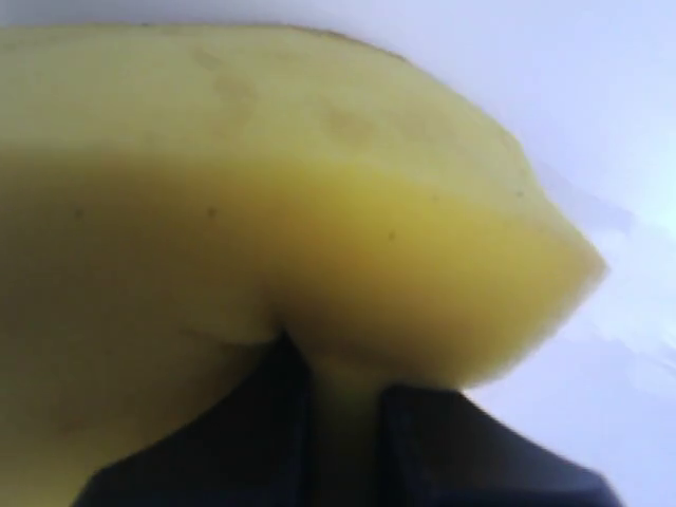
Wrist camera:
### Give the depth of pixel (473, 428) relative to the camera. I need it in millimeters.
73 mm

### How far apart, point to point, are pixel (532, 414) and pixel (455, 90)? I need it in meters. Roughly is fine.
0.10 m

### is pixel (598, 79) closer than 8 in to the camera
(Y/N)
Y

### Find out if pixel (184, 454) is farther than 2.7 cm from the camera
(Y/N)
Y

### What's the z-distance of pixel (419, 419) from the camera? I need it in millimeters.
76 mm

